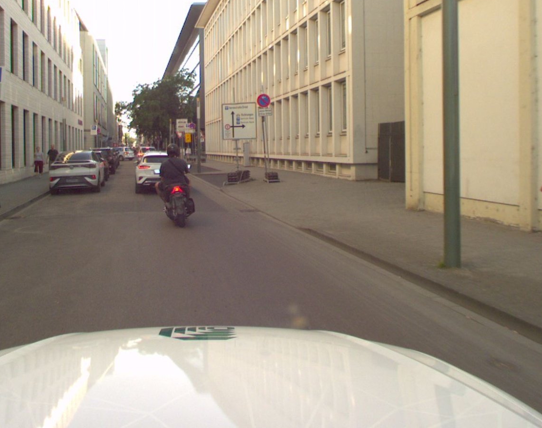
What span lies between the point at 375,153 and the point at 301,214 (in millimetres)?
7790

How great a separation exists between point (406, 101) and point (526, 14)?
3295 mm

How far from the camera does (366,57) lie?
57.4ft

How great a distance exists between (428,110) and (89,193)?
1167cm

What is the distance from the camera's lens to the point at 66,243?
7590 millimetres

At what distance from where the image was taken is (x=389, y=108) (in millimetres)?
17698

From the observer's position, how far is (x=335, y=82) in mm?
18933

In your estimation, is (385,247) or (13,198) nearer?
(385,247)

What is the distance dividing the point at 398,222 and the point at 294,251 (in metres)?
2.82

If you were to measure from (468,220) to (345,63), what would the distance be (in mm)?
10509

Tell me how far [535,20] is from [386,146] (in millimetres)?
9916

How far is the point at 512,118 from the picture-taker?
27.0 ft

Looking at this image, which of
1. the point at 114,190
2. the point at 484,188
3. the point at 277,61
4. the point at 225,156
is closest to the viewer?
the point at 484,188

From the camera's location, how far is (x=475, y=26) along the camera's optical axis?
8.71 m

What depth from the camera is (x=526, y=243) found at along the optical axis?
7289 mm

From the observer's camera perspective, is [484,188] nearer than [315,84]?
Yes

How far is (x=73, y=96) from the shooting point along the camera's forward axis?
4069cm

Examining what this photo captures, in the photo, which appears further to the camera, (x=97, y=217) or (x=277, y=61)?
(x=277, y=61)

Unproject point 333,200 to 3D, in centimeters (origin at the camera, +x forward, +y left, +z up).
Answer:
(1325, -161, 41)

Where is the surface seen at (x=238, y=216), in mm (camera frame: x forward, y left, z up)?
(11150, 855, -44)

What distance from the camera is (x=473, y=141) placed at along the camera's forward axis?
9094 millimetres

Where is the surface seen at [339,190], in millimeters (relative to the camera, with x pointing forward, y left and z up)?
(15469, -2058, 814)

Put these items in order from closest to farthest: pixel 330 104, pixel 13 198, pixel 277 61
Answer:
pixel 13 198 → pixel 330 104 → pixel 277 61
